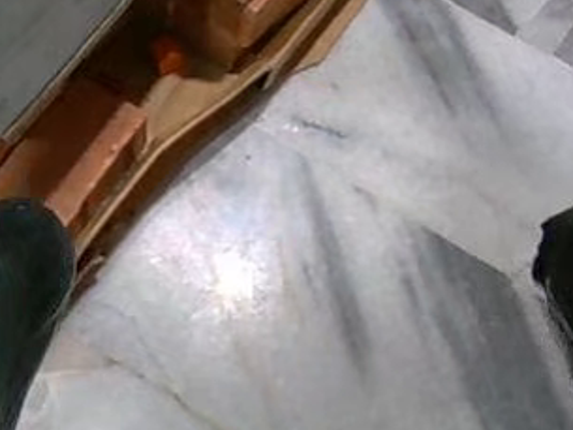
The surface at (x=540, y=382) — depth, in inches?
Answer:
About 32.1 inches.
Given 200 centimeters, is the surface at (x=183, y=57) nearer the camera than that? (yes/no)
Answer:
Yes.
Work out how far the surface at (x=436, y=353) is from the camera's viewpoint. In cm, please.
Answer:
Around 80.7 centimeters.
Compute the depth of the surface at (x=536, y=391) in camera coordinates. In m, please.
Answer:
That's 0.811 meters.
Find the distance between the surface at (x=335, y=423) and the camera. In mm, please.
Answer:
About 761 millimeters from the camera.
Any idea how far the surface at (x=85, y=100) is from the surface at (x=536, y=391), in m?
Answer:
Approximately 0.556 meters.
